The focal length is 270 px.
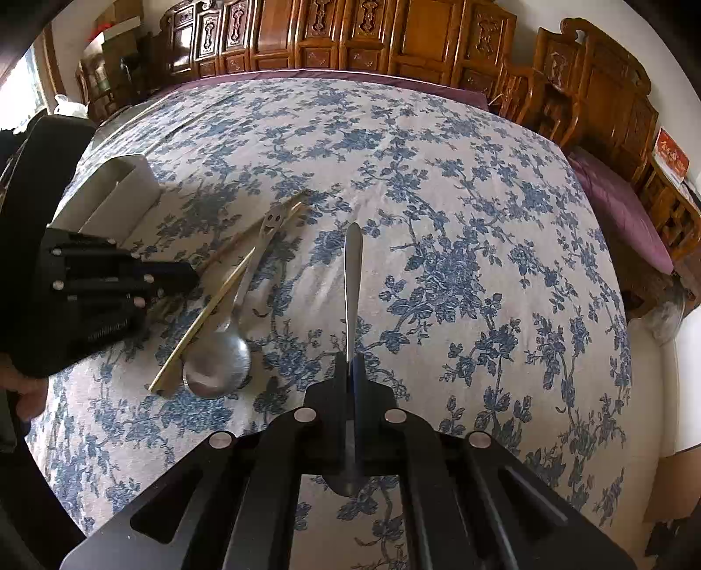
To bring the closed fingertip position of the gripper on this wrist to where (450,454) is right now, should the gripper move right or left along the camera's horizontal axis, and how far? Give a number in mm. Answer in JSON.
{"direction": "right", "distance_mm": 29}

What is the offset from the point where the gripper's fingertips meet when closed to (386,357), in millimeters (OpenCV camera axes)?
(22, 1, 33)

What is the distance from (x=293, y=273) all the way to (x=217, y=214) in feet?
0.350

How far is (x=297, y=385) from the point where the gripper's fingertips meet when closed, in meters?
0.042

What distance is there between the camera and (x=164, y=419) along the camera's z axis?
134 millimetres

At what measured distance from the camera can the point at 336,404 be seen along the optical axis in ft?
0.286

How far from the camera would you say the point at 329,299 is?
0.181 meters

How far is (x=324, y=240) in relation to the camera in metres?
0.207

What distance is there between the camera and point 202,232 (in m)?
0.212

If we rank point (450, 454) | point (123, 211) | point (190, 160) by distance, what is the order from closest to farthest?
point (450, 454)
point (123, 211)
point (190, 160)

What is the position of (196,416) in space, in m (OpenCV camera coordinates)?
(-0.095, 0.076, 0.138)

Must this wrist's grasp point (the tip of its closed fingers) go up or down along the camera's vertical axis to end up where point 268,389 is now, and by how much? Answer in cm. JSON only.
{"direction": "down", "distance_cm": 1.9}

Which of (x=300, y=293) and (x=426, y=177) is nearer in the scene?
(x=300, y=293)

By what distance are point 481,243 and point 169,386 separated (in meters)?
0.267

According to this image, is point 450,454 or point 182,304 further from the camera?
point 182,304

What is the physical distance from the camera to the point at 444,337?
16.9 cm

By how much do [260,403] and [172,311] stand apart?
100 millimetres

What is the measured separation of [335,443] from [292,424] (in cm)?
1.4

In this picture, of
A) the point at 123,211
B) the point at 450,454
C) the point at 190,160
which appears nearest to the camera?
the point at 450,454

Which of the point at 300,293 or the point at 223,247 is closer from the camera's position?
the point at 300,293

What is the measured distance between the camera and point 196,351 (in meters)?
0.146

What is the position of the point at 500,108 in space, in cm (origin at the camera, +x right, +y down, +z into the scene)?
(50.6, -62.5, 62.8)

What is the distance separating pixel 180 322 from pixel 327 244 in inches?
5.00

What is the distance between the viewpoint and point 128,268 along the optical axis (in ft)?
0.434

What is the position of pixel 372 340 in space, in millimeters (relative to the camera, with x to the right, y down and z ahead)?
(15, 27, 168)

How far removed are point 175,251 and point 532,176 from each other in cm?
43.4

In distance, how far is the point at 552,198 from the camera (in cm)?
26.1
